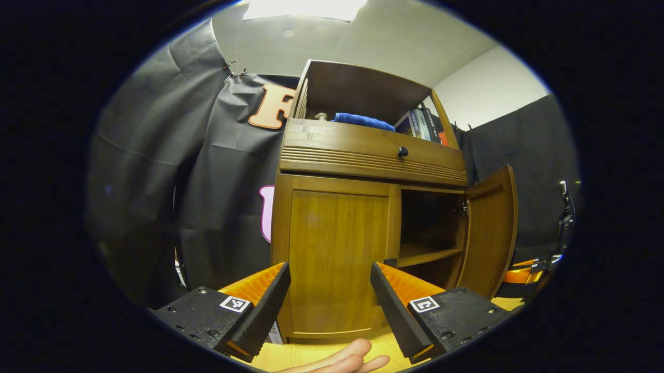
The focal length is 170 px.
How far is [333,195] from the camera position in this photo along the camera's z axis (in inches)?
11.29

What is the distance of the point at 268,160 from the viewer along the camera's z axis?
26.11 inches

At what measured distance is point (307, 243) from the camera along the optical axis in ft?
0.868

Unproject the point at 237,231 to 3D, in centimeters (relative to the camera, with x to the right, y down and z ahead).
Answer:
(-36.4, 18.8, 55.7)

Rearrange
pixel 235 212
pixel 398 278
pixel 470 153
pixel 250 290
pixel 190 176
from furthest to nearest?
pixel 470 153 > pixel 235 212 > pixel 190 176 > pixel 398 278 > pixel 250 290

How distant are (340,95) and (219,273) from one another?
40.27 inches

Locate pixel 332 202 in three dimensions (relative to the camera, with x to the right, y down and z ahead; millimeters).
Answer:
(3, 26, 284)

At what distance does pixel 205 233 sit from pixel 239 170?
0.310 meters

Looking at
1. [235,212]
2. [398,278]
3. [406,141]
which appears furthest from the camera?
[235,212]

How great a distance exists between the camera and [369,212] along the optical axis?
29.4 cm

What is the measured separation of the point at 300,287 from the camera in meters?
0.248

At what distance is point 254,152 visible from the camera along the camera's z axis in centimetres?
62.4

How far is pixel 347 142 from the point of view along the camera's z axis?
1.020ft

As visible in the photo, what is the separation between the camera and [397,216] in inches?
11.90

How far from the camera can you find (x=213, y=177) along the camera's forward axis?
19.92 inches

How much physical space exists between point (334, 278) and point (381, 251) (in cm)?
10.5

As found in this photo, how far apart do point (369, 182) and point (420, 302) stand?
0.255 meters

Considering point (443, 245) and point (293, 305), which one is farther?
point (443, 245)

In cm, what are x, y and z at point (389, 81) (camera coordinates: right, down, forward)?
(25.3, -53.1, 53.5)

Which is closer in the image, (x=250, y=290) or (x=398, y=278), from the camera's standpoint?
(x=250, y=290)

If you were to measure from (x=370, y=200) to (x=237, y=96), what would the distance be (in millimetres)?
822

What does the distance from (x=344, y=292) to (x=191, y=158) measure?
652mm

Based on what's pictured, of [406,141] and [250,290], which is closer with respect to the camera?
[250,290]
